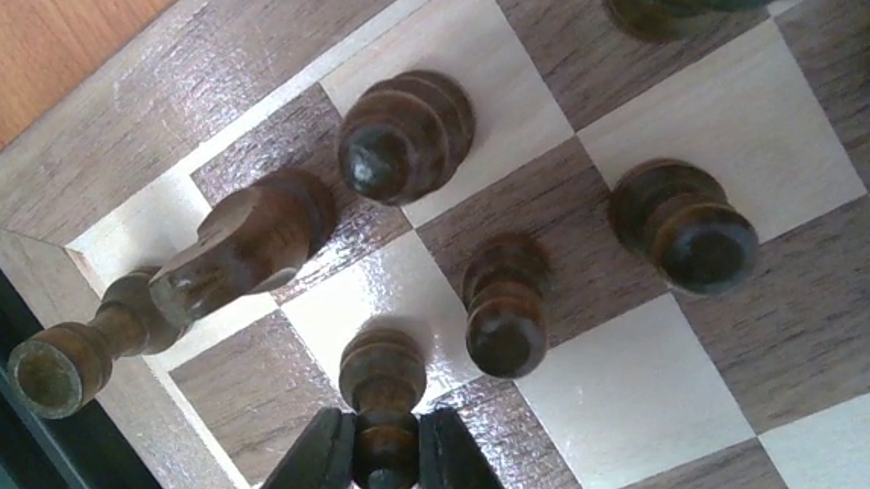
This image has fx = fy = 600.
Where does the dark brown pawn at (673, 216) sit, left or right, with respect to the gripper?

right

